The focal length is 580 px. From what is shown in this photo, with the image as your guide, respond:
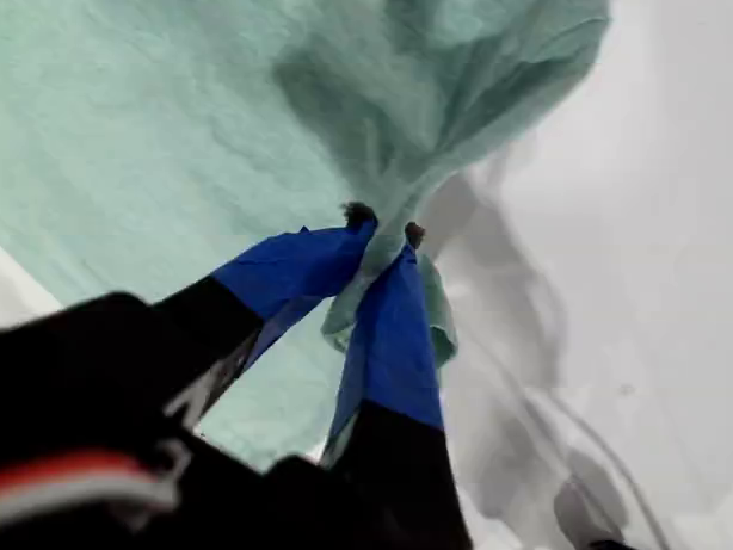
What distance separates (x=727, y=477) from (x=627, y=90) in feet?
0.58

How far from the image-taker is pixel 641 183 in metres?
0.21

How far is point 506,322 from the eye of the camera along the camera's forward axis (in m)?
0.26

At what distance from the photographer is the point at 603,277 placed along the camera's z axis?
0.24 metres

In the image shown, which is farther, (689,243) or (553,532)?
(553,532)

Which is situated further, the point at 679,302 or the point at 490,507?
the point at 490,507

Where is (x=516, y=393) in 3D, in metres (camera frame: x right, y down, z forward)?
(0.071, 0.056, 0.279)

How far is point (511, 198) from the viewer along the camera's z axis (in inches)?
9.25

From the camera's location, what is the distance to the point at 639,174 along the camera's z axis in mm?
213

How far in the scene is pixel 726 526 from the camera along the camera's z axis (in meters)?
0.27

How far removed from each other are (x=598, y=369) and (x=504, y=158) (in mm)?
104

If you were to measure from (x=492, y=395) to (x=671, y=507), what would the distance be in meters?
0.10

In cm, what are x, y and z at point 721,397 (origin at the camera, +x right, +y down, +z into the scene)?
(14.7, 5.1, 24.5)

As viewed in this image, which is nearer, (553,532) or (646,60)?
(646,60)

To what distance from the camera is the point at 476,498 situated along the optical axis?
315 mm

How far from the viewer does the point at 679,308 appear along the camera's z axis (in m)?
0.23

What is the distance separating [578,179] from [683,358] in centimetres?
8.9

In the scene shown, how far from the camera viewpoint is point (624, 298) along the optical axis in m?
0.24

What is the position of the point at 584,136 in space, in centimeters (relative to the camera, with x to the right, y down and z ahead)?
(7.9, -5.0, 21.4)

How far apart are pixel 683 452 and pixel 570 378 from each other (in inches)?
2.29

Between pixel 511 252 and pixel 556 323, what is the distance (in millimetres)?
39
